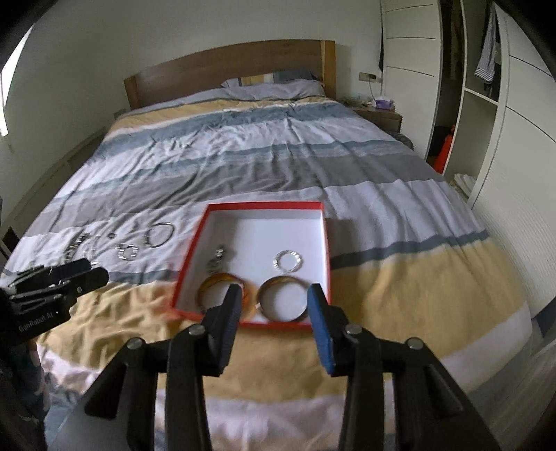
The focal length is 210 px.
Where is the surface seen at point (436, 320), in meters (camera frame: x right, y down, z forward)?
(0.224, 0.120, 0.215)

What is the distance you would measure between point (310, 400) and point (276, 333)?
97 mm

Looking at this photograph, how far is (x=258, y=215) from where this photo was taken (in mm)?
383

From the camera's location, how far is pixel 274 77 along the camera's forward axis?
1327mm

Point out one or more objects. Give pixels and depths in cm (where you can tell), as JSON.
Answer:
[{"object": "red box", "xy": [264, 205], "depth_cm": 36.7}, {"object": "wardrobe", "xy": [410, 69]}, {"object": "pillow", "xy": [275, 86], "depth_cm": 126.2}]

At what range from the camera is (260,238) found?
0.358 meters

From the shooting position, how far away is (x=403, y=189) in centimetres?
40.9

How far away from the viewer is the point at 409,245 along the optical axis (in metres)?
0.305

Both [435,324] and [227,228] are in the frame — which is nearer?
[435,324]

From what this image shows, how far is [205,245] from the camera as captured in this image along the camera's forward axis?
1.169 ft

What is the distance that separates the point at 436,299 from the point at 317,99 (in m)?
1.357

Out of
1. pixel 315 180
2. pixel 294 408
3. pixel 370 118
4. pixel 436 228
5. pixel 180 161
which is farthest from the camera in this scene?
pixel 370 118

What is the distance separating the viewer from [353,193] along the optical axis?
1.370ft

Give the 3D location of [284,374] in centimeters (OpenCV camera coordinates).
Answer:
(1.1, 16.3, 20.8)

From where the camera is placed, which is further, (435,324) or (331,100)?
(331,100)

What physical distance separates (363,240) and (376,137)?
20.48 inches

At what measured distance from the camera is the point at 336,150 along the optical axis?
0.580 metres

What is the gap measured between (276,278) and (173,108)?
147.3 centimetres
